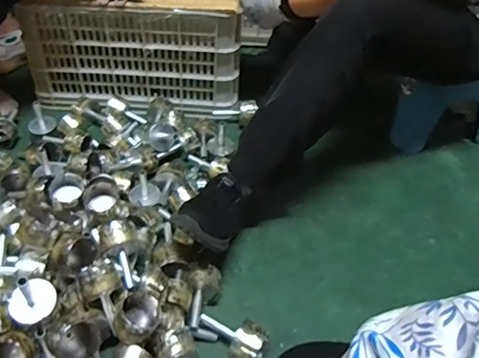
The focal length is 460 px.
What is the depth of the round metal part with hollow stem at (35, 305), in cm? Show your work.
Opposite edges: (7, 302), (57, 302)
Physical size ~ 6.7 cm
Apparent size = 57 - 7 = 50 px
Distance = focal length * physical size / apparent size = 460 * 6.7 / 50 = 61.6 cm
